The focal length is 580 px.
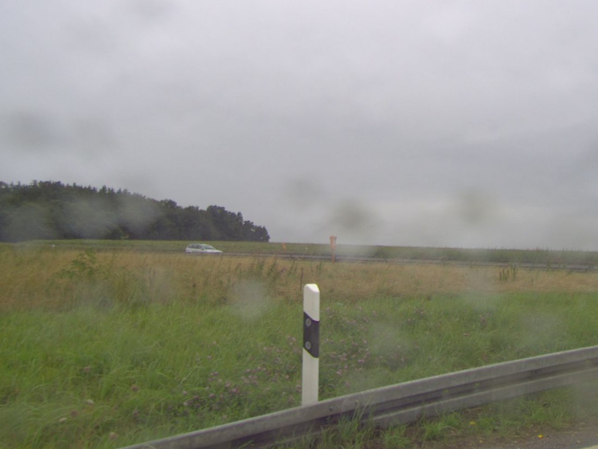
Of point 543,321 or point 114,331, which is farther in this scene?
point 543,321

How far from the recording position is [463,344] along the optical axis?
23.0ft

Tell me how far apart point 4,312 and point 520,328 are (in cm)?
747

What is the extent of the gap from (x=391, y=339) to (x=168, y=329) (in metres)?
2.91

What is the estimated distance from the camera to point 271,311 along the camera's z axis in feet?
31.6

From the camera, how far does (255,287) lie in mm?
12872

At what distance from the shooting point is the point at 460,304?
995 cm

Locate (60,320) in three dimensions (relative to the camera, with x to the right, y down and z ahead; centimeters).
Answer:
(-336, 130, 819)

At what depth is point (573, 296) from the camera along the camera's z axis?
37.8 feet

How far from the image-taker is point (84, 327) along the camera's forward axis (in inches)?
314

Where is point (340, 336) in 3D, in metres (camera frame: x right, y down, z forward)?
(0.48, 1.25, 6.70)

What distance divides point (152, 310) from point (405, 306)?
4257 mm

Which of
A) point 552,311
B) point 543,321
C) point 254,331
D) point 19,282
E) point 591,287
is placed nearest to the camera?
point 254,331

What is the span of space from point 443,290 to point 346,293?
294cm

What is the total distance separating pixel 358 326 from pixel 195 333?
89.5 inches

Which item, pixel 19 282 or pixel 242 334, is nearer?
pixel 242 334

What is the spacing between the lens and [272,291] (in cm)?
1185

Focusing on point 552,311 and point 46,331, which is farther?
point 552,311

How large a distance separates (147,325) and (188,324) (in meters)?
0.73

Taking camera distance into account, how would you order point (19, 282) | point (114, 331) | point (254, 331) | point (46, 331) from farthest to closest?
point (19, 282) → point (254, 331) → point (114, 331) → point (46, 331)

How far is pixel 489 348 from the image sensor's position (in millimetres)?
7235

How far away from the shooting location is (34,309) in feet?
28.0

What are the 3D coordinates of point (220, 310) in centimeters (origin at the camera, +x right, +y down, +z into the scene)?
(-122, 128, 905)
